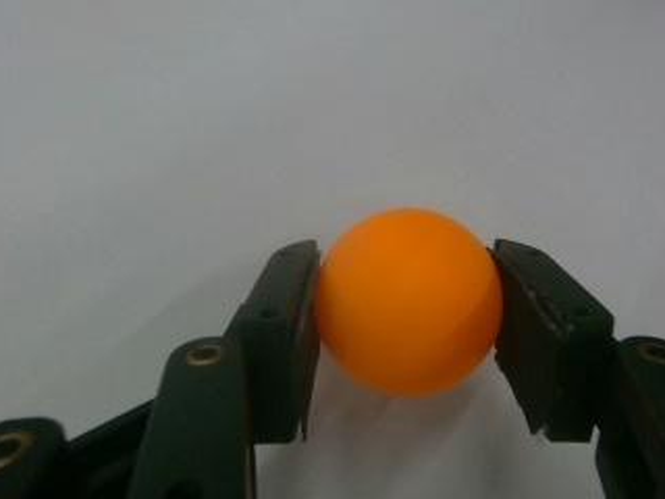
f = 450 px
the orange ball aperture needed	3.2 cm.
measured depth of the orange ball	7.0 cm.
